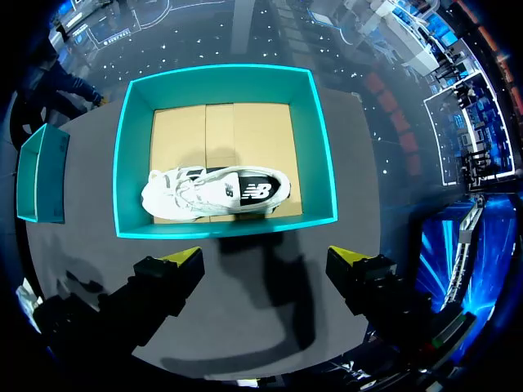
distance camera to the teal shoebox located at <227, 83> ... 30.8 centimetres
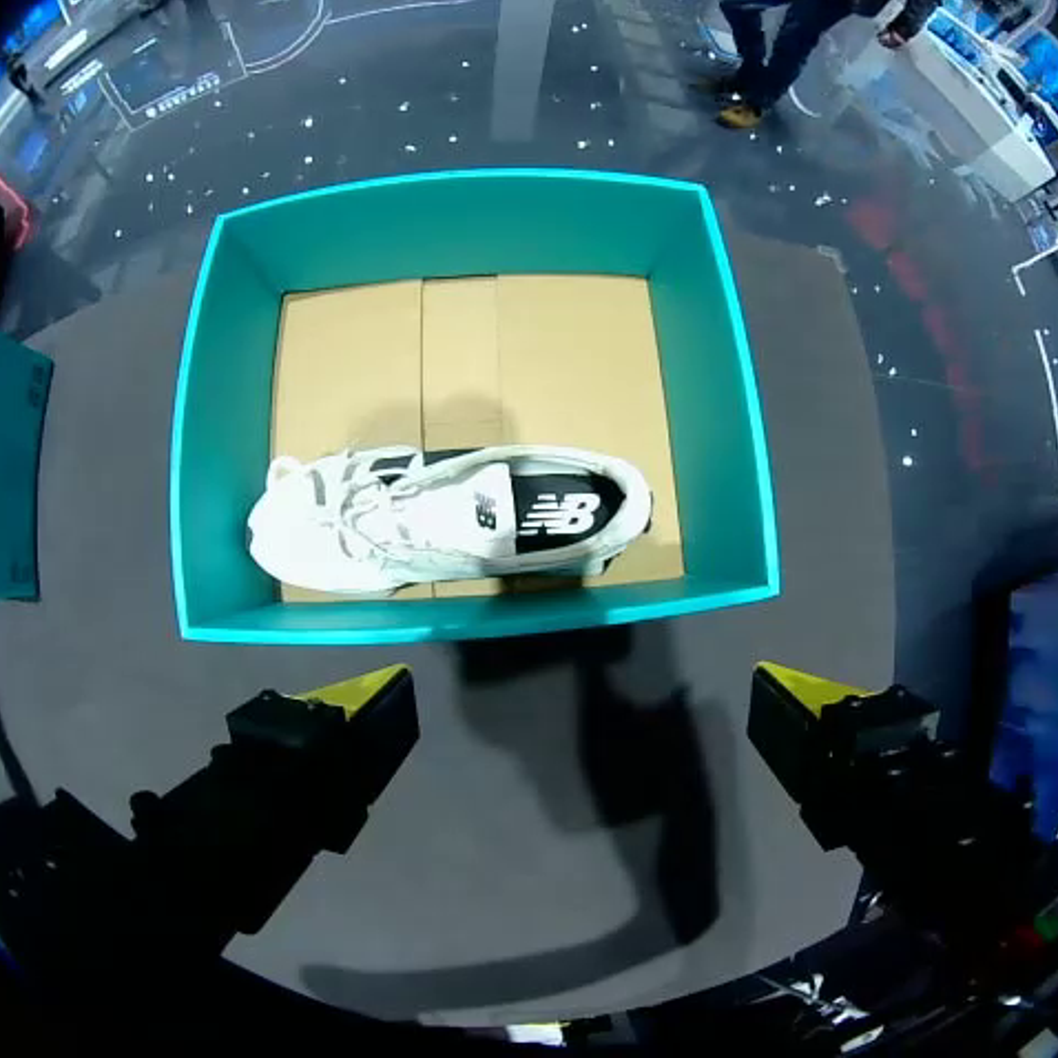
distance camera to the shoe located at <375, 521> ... 27.1 centimetres
